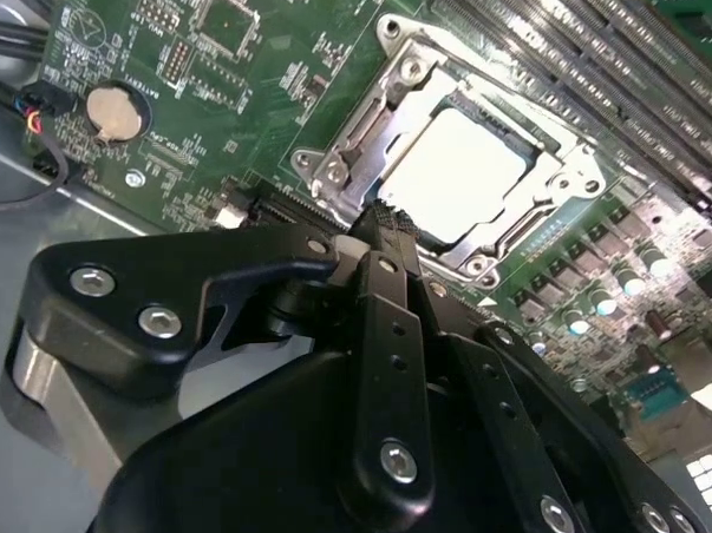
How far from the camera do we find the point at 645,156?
166 mm

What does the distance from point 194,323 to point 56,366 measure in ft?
0.07

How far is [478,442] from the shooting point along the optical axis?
0.08 metres

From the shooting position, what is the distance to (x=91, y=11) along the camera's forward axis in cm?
15.2

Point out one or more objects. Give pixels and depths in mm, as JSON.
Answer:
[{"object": "silver cpu cover", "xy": [365, 126], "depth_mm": 162}]

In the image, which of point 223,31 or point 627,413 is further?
point 627,413

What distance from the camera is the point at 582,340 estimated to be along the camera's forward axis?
221 millimetres

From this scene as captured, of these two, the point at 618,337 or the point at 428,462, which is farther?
the point at 618,337

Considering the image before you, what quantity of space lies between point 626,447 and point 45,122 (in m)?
0.21

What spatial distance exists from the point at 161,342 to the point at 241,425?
0.02 m

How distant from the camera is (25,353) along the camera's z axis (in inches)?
2.75

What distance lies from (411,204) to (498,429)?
0.11m

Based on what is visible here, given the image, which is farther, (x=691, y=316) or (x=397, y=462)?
(x=691, y=316)

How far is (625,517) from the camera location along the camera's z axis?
0.08m

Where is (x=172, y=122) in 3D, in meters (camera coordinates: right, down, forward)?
(-0.068, -0.054, 0.172)

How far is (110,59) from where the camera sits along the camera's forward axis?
6.31 inches

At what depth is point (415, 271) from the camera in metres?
0.13

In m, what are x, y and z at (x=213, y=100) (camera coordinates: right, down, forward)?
(-0.051, -0.060, 0.167)
